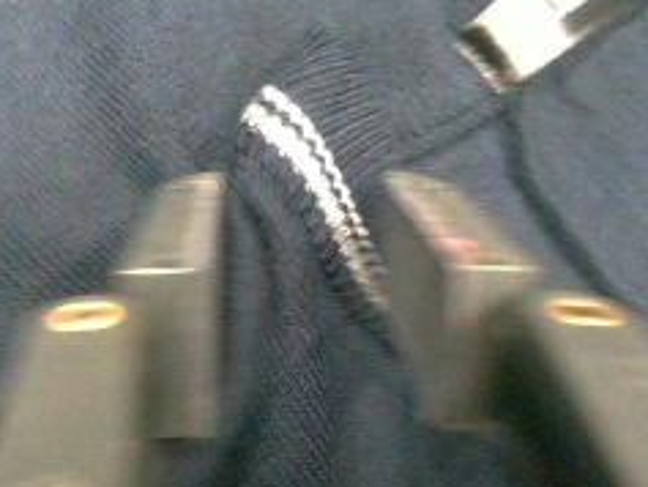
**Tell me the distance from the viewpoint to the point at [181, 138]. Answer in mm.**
Roughly 109 mm from the viewpoint.

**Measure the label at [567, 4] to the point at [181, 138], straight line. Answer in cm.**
About 9.7 cm, straight-line.

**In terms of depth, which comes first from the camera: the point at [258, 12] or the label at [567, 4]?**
The point at [258, 12] is in front.

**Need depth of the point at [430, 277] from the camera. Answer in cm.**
8.9 cm from the camera.

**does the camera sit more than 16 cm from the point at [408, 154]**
No

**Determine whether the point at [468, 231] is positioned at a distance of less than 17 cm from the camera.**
Yes

